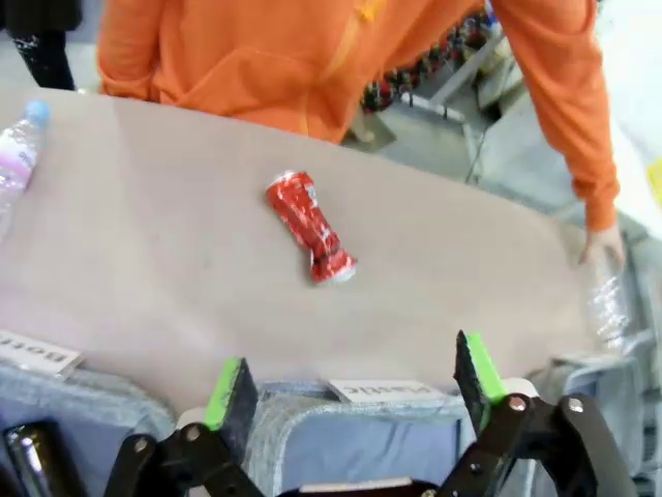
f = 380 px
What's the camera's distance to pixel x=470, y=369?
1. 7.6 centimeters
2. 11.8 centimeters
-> 2
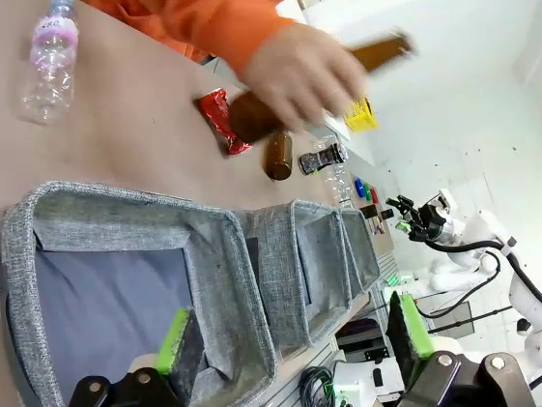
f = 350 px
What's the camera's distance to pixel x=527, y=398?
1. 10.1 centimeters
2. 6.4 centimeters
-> 2
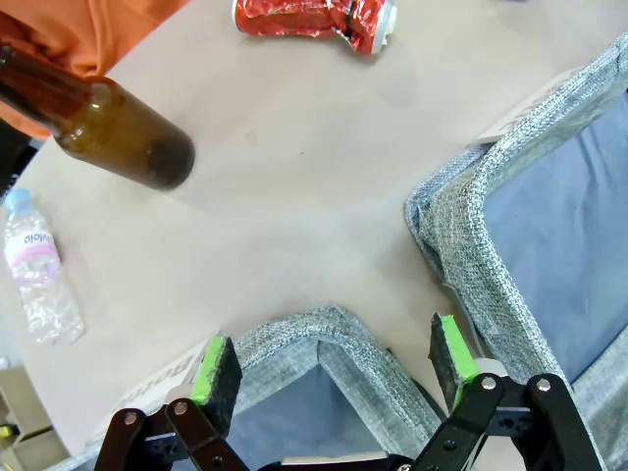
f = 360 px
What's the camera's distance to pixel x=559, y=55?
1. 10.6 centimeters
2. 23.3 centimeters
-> 2
